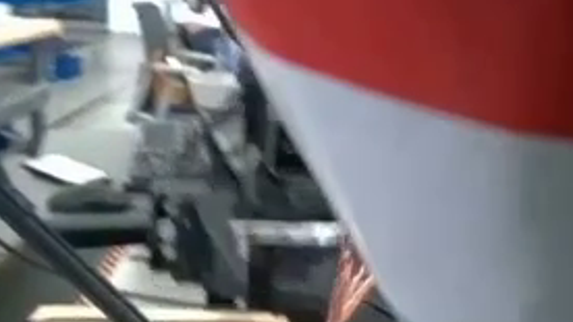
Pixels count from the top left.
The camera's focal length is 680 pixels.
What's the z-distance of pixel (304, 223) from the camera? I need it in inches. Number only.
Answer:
18.3
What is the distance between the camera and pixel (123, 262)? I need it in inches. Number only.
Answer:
43.7
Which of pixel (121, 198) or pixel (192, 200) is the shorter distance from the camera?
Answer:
pixel (192, 200)
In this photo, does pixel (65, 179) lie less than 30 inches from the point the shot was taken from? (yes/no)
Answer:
No
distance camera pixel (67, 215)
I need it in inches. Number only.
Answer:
47.1
